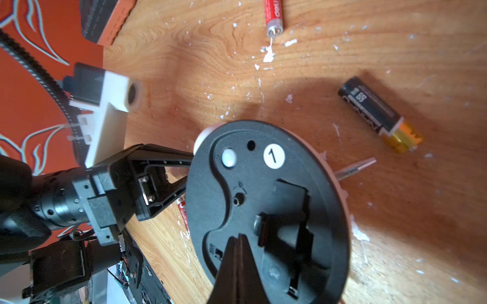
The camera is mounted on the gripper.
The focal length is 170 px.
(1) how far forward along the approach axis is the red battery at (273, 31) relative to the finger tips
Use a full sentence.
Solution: Counting only the direction the gripper points, the red battery at (273, 31) is ahead of the jaw tips by 4.1 in.
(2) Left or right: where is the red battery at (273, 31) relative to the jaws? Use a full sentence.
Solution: The lateral correction needed for the red battery at (273, 31) is to the right.
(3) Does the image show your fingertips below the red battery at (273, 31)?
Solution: Yes.
